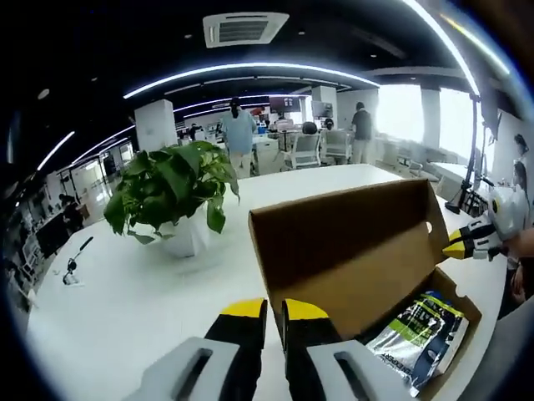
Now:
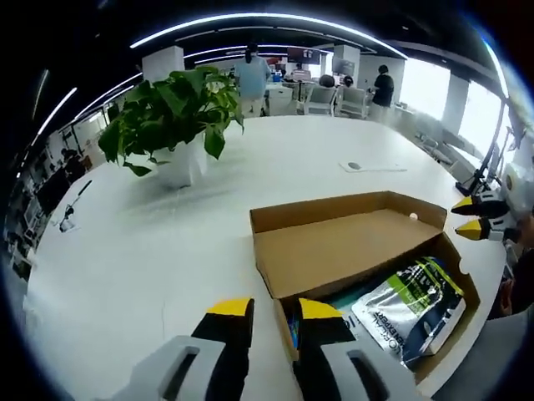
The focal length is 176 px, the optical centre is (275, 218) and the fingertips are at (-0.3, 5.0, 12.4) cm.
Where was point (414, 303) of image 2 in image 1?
[416, 338]
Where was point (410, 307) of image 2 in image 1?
[413, 342]
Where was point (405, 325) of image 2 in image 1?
[411, 358]
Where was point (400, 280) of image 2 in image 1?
[401, 321]
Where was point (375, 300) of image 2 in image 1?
[380, 344]
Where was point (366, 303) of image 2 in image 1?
[373, 348]
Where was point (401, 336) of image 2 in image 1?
[408, 368]
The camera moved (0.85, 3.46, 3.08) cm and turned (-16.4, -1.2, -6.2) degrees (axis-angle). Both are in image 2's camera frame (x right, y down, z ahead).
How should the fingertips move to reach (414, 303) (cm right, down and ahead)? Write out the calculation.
Match in image 1: (416, 338)
Lens distortion: too large to triangulate
Estimated depth ~ 15.4 cm
Right of the camera ~ 17.9 cm
Down from the camera ~ 11.0 cm
Offset = (right, down, depth) - fingertips = (17.9, 11.0, 15.4) - (-0.3, 5.0, 12.4) = (18.2, 6.0, 3.0) cm
Is that point where the fingertips would close? no
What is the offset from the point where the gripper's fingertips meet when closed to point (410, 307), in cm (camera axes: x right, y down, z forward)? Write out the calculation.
Match in image 1: (413, 342)
Lens distortion: too large to triangulate
Estimated depth ~ 15.2 cm
Right of the camera ~ 17.2 cm
Down from the camera ~ 11.4 cm
Offset = (right, down, depth) - fingertips = (17.2, 11.4, 15.2) - (-0.3, 5.0, 12.4) = (17.5, 6.4, 2.8) cm
Is that point where the fingertips would close? no
